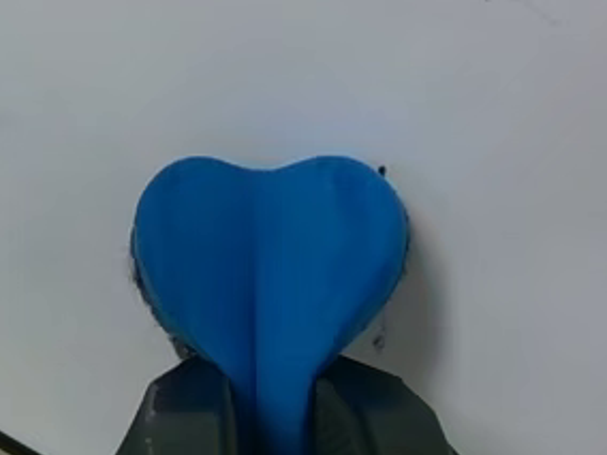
How far is the blue eraser at (270, 261) from where the picture was taken?
[a] 10 cm
[b] 7 cm
[c] 5 cm
[a]
How far back from the lens is the spot at pixel (251, 152)?
[a] 19 cm
[b] 12 cm
[b]
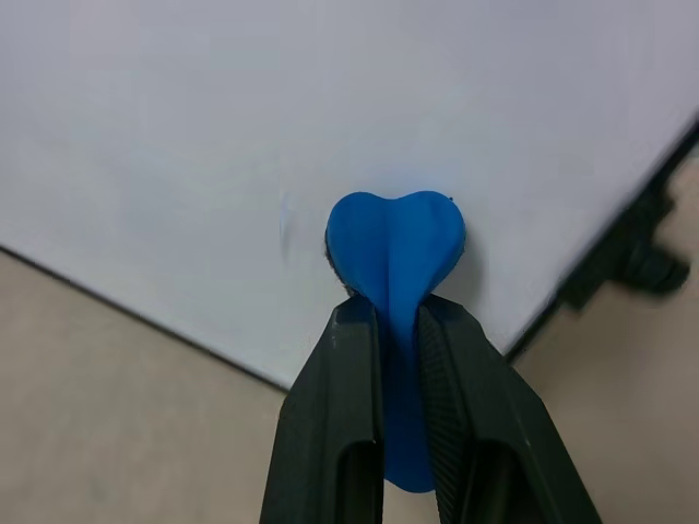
How far is the spot at pixel (131, 451) from where the picture was taken?
[a] 7 cm
[b] 32 cm
[c] 69 cm
[d] 15 cm
[d]
How far back from the lens is the eraser at (395, 246)?
[a] 27 cm
[b] 10 cm
[c] 16 cm
[b]
